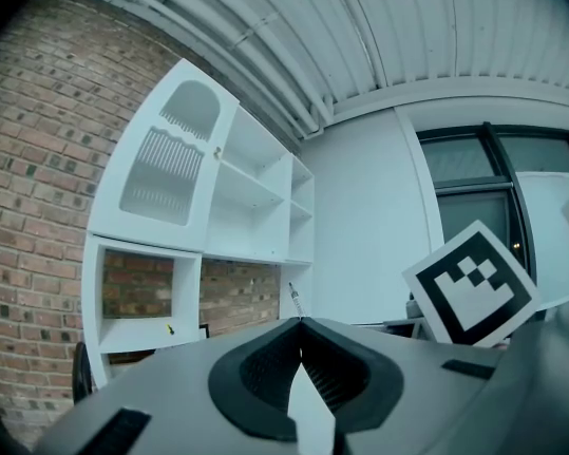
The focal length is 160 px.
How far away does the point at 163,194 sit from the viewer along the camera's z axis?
367 millimetres

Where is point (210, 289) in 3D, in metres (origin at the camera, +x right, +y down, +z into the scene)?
(-0.373, 0.306, 0.731)

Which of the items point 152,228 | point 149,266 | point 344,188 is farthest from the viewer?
point 344,188

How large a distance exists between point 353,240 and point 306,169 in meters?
0.61

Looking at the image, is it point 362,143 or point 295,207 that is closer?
point 295,207

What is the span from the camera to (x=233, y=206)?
0.84m

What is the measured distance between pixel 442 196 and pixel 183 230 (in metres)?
1.82

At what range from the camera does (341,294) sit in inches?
41.38

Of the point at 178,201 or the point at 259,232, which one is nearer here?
the point at 178,201

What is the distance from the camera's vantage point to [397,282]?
86.5 cm

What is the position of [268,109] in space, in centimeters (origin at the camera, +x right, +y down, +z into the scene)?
(-16.1, -109.8, 131.4)

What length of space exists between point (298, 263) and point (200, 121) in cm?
77.3

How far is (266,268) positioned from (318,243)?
1.544ft

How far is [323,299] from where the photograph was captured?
1.11m

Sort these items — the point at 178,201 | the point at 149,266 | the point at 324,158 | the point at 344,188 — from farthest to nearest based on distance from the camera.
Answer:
the point at 324,158
the point at 344,188
the point at 149,266
the point at 178,201

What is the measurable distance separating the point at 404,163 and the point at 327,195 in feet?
2.26

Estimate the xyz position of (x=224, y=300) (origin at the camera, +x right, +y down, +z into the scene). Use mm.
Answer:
(-326, 384, 780)

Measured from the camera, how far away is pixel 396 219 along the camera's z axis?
97.3 centimetres

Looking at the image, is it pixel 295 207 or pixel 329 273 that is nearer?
pixel 295 207

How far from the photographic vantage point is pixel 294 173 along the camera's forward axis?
1067mm

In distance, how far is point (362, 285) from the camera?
3.237ft

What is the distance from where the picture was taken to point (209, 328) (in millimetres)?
679

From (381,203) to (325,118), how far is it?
87.8 cm
